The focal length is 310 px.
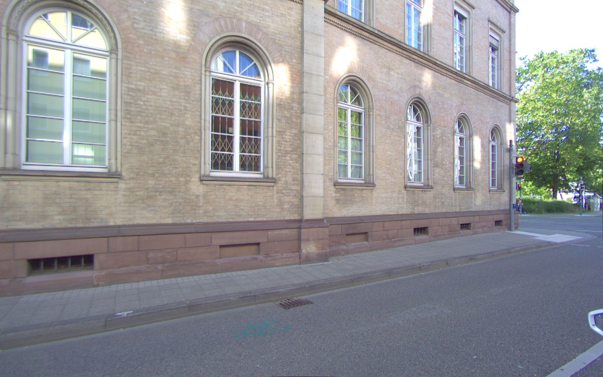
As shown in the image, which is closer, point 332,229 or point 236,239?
point 236,239

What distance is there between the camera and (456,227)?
11527 millimetres

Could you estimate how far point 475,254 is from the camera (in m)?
8.38

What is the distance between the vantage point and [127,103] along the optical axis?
5.35 metres

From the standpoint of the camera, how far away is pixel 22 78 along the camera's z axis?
4.91 meters

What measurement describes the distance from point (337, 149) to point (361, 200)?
1488 millimetres

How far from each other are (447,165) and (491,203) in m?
4.09

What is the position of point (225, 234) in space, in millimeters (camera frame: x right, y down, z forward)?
(-1530, 819, 6082)

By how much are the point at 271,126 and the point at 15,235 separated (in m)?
4.61

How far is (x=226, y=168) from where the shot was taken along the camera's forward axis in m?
6.47

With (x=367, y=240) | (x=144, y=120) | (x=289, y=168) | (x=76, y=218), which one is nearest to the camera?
(x=76, y=218)

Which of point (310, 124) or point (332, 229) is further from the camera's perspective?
point (332, 229)

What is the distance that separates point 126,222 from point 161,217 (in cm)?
55

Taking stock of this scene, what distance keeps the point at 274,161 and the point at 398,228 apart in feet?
15.6

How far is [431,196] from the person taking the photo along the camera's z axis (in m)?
10.7

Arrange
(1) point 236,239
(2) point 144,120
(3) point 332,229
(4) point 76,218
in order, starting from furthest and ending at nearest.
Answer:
(3) point 332,229
(1) point 236,239
(2) point 144,120
(4) point 76,218

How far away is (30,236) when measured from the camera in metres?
4.68

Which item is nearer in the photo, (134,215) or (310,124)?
(134,215)

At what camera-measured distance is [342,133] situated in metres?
8.45

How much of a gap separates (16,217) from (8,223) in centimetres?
12

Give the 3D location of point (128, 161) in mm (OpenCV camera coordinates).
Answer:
(-3050, -486, 5373)

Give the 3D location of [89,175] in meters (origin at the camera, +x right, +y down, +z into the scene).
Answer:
(-3.54, -0.25, 5.11)

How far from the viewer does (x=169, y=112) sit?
568cm
